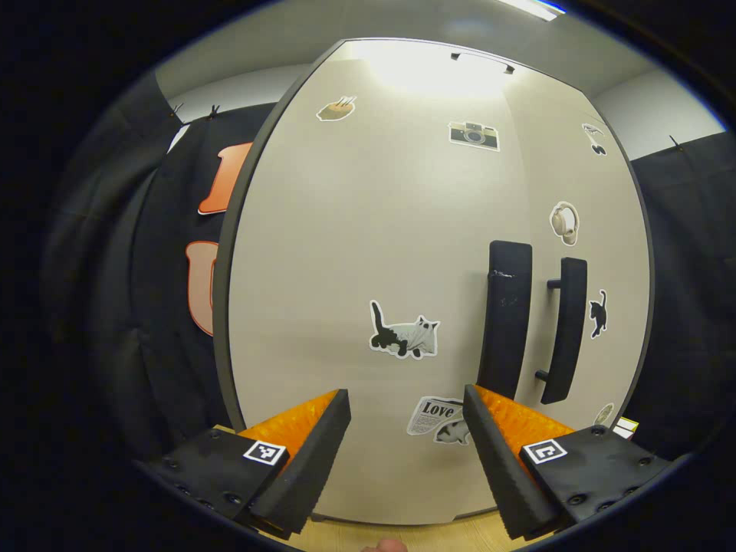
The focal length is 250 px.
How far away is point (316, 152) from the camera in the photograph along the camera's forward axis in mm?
205

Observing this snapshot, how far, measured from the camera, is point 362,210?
7.75 inches

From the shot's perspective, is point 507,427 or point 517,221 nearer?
point 507,427

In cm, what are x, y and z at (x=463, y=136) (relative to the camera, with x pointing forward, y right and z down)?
(20.1, 9.1, -16.6)

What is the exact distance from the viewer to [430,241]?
7.57 inches

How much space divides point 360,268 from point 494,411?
0.481 feet

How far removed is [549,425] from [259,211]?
26.8 centimetres

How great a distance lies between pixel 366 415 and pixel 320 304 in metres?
0.116

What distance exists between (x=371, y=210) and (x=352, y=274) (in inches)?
2.45

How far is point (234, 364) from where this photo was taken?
0.621ft

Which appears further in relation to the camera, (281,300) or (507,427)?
(281,300)

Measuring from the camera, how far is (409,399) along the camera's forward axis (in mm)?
182

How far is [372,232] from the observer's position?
0.195m

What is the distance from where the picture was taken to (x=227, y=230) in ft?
0.651

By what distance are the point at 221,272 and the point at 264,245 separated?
5.1 centimetres

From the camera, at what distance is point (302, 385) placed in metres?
0.185

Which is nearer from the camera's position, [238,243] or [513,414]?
[513,414]

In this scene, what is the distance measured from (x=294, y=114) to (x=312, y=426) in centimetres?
31.5

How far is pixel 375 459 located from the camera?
7.01 inches

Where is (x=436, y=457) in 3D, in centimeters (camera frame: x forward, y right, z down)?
(17.6, 6.0, 20.9)

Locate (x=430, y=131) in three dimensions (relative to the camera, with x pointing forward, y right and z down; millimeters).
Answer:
(203, 56, -167)
